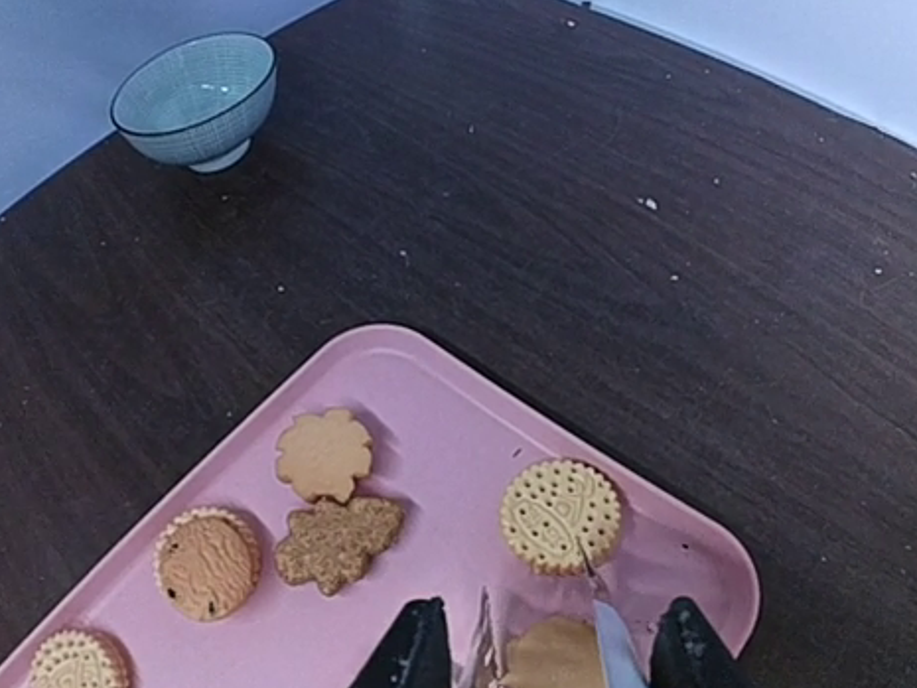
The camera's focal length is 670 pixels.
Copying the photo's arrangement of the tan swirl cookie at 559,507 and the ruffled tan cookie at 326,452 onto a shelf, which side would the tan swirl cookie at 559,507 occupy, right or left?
Right.

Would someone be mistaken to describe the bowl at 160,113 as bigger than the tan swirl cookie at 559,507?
No.

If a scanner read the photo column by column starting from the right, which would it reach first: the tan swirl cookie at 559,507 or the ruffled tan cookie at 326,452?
The tan swirl cookie.

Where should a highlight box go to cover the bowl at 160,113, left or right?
Left.

